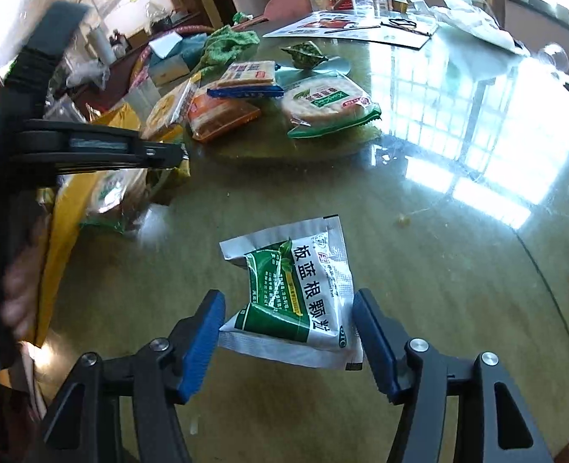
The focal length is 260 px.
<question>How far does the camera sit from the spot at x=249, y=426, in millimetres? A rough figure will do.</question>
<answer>125 millimetres</answer>
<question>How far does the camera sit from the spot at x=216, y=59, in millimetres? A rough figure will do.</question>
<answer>353 millimetres</answer>
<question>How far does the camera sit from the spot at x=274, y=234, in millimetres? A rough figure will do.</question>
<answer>134 millimetres</answer>
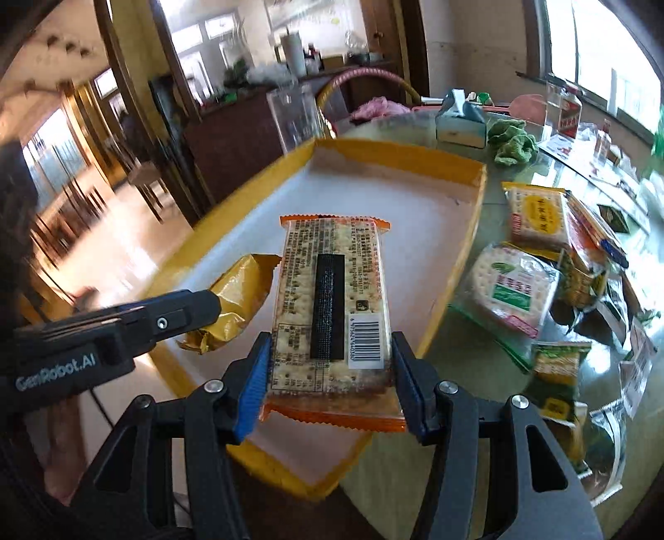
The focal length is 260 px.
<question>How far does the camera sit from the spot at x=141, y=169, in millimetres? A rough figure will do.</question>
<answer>1475 millimetres</answer>
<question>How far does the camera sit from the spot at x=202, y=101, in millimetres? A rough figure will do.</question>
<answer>896 millimetres</answer>
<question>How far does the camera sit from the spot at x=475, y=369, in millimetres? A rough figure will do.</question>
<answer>170 millimetres</answer>
